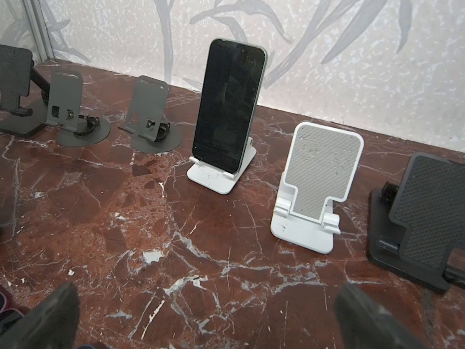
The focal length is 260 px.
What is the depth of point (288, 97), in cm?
54.9
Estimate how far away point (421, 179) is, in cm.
24.2
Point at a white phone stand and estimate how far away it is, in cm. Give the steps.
Pixel: (326, 148)
Edge pixels: (300, 245), (331, 127)
Size in the image = sqrt((331 - 300)**2 + (245 - 127)**2) = 122 px
Physical size ~ 12.2 cm
Depth = focal length * physical size / size in the image = 260 * 12.2 / 122 = 26.0 cm
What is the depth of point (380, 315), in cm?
7.5
